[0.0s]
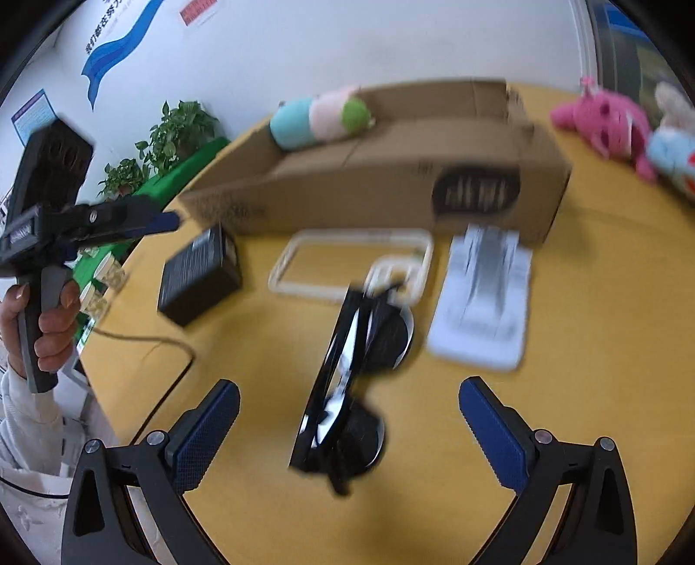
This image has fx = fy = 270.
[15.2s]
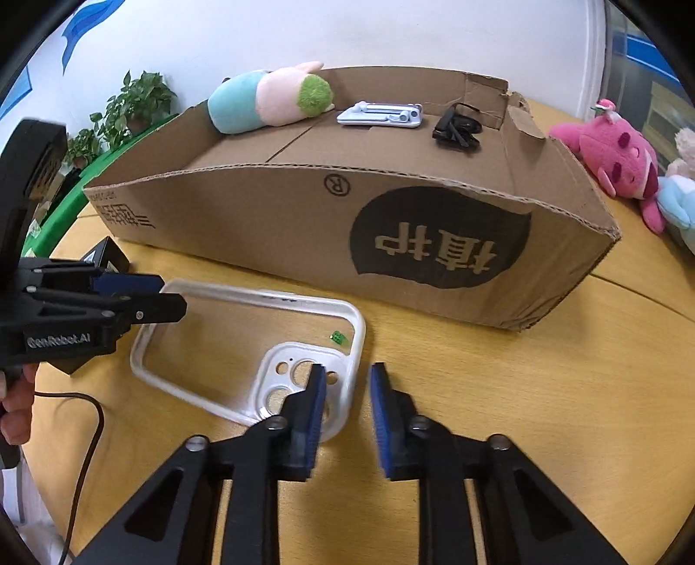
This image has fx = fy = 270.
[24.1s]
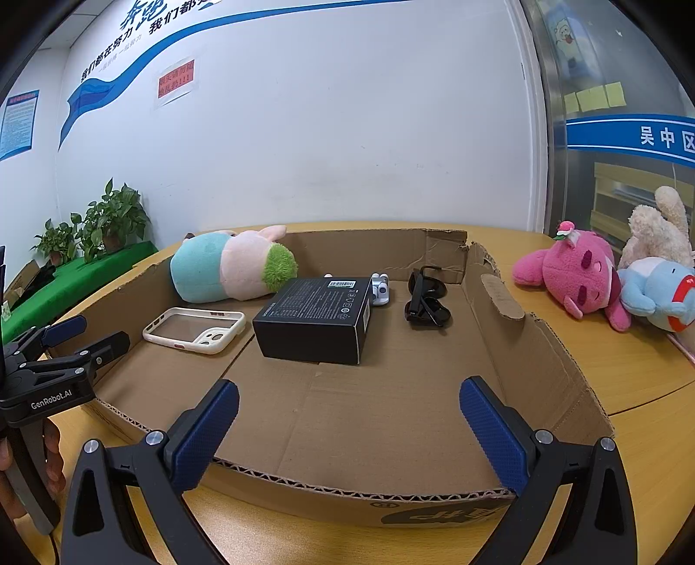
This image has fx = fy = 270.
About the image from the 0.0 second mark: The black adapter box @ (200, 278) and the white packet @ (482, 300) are 243 mm apart.
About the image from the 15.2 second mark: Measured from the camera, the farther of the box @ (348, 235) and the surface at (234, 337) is the surface at (234, 337).
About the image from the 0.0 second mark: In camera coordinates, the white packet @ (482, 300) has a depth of 146 mm.
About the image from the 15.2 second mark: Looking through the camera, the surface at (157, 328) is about 163 mm away.
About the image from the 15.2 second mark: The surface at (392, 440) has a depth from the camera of 73 mm.
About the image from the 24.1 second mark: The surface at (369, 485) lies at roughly 135 mm from the camera.
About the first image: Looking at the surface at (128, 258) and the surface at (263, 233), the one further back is the surface at (128, 258).
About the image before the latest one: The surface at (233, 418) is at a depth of 123 mm.
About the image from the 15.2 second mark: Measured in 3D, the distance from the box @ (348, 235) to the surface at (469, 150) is 231 mm.
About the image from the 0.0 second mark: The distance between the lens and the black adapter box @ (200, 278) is 232 mm.
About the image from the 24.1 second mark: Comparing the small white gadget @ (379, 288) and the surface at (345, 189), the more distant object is the surface at (345, 189).
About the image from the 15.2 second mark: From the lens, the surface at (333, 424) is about 117 mm away.
